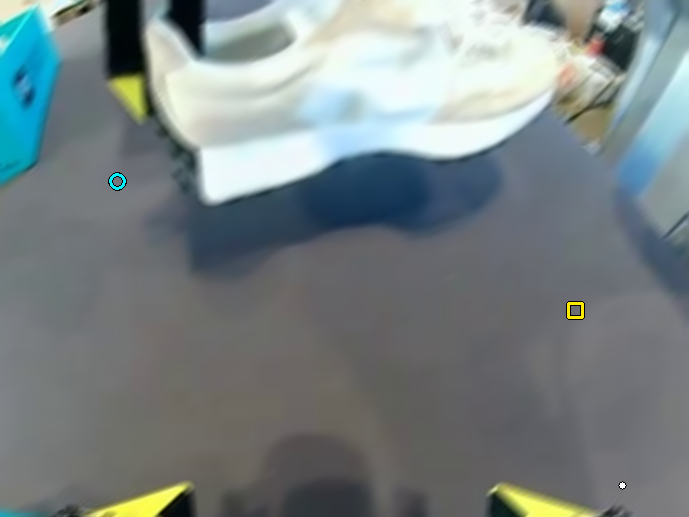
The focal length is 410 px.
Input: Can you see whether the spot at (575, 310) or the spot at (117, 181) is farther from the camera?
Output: spot at (117, 181)
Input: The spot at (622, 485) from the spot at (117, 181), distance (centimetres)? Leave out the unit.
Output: 52.9
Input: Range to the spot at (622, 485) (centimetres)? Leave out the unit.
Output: 22.2
